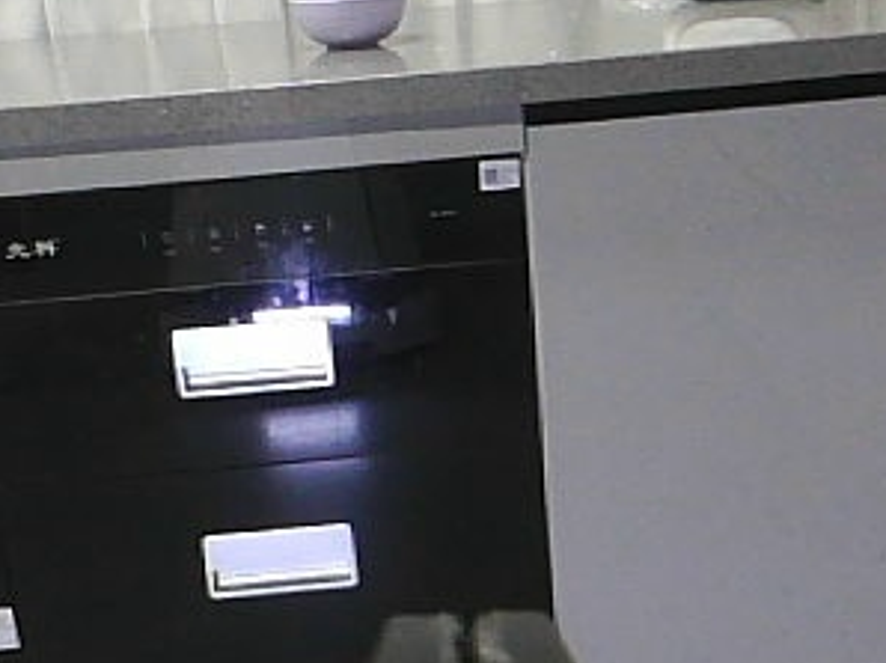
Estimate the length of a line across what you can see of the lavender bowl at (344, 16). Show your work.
Real size ≈ 11.8 cm
Opposite edges: (292, 16), (399, 16)
Apparent size = 399 − 292 = 107 px
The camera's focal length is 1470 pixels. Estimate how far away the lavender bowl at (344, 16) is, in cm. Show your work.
Depth = focal length × real size / apparent size = 1470 × 11.8 / 107 = 162.1 cm
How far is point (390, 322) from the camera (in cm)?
152.1
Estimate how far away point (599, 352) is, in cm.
153.2
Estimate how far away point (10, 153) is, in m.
1.45
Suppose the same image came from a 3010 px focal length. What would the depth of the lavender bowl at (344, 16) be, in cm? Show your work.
Depth = focal length × real size / apparent size = 3010 × 11.8 / 107 = 331.9 cm
